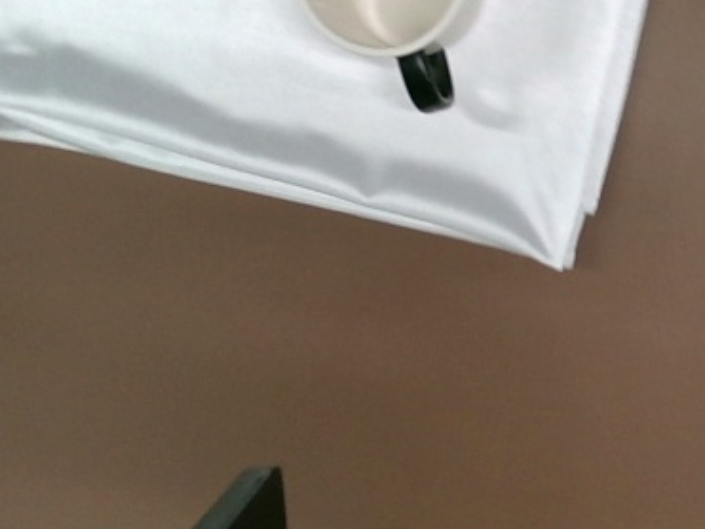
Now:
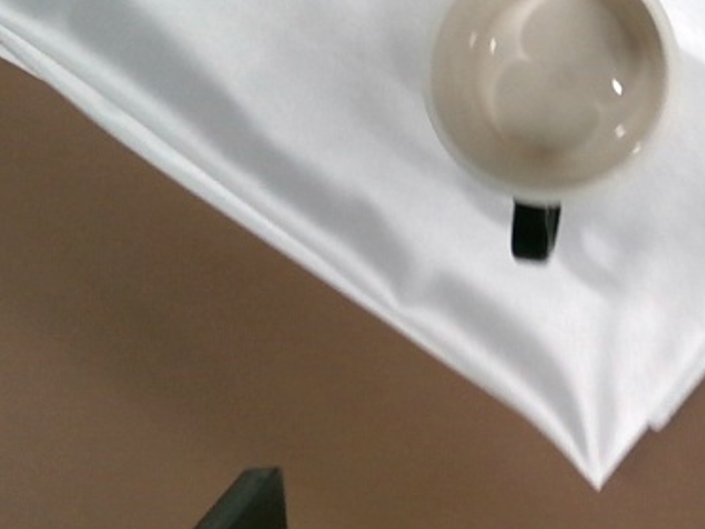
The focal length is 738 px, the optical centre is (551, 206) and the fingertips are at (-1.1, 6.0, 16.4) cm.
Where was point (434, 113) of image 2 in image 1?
[325, 30]
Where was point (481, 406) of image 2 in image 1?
[458, 252]
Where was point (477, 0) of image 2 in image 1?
out of view
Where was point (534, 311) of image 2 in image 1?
[468, 162]
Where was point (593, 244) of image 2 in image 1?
[489, 96]
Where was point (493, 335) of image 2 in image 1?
[442, 192]
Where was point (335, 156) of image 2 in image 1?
[281, 111]
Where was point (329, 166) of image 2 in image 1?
[280, 119]
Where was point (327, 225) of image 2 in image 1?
[294, 161]
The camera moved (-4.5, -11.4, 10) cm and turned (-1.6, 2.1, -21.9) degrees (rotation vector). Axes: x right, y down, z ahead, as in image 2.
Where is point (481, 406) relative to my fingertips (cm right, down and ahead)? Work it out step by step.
In image 1: (458, 252)
Lens distortion: small
Corrected for the turn = (458, 252) rotated by (1.6, -2.1, 21.9) degrees = (424, 189)
Parallax in y = 189 - 406 = -217 px
Pixels from centre = 189 - 206 = -17 px
Depth = (focal length * move down - pixels from centre * move ahead) / parallax = (738 * (-11.4) - (-17) * 10) / (-217) = (-8413.2 - (-170)) / (-217) = -8243.2 / (-217) = 38.0 cm
Right of the camera = (x - centre x) * depth / focal length = (481 - 551) * 38.0 / 738 = -3.6 cm
Down from the camera = (y - centre y) * depth / focal length = (406 - 206) * 38.0 / 738 = 10.3 cm
Offset = (right, down, depth) - fingertips = (-3.6, 10.3, 38.0) - (-1.1, 6.0, 16.4) = (-2.5, 4.3, 21.6) cm
Is that point where the fingertips would close? no
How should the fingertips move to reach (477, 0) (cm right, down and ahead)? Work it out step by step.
In image 1: out of view, so can't triangulate
Depth ~ 30.8 cm
Right of the camera = (x - centre x) * depth / focal length = (477 - 551) * 30.8 / 738 = -3.1 cm
Down from the camera = (y - centre y) * depth / focal length = (0 - 206) * 30.8 / 738 = -8.6 cm
Offset = (right, down, depth) - fingertips = (-3.1, -8.6, 30.8) - (-1.1, 6.0, 16.4) = (-2.0, -14.6, 14.4) cm
Is that point where the fingertips would close? no
